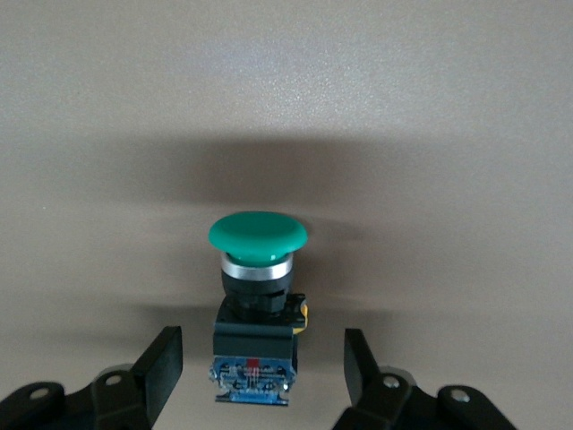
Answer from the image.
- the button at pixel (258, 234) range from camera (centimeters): 13.0
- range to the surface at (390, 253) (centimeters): 15.4
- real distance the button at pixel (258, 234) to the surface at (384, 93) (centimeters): 7.5
